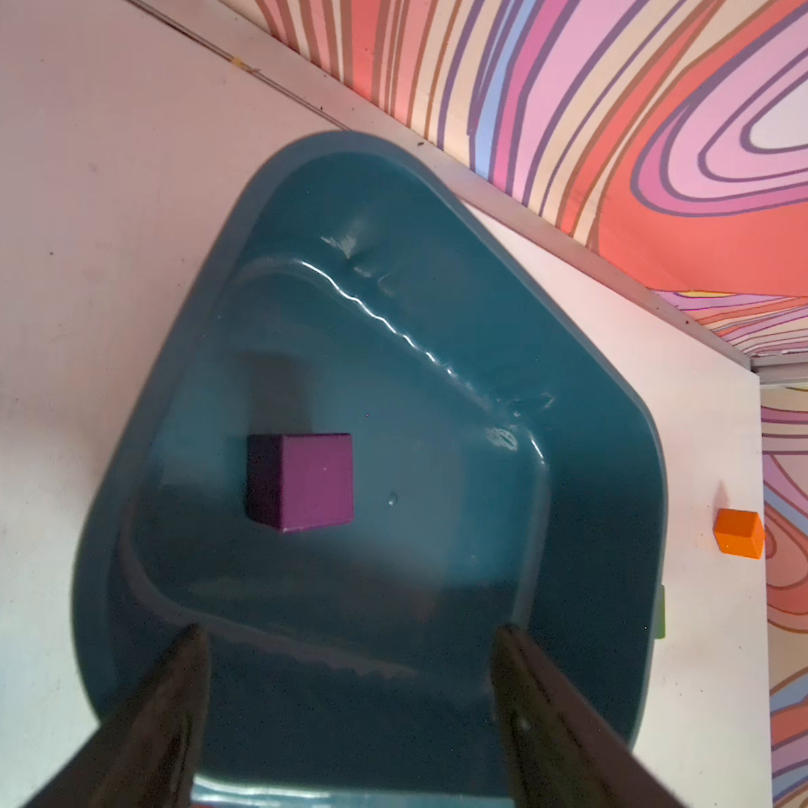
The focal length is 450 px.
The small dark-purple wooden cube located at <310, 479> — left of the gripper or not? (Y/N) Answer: Y.
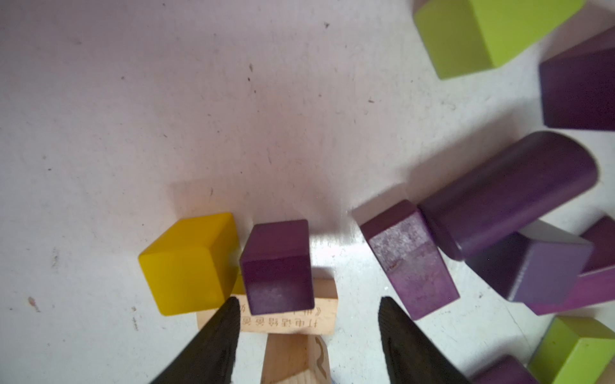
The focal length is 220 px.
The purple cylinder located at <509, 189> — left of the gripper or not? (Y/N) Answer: N.
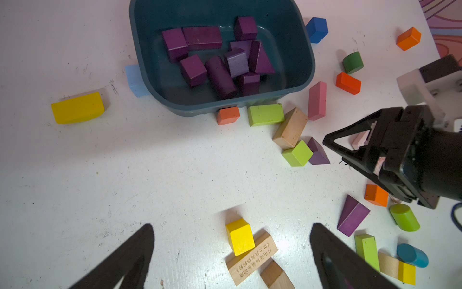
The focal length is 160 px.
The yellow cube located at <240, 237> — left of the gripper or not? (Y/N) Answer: N.
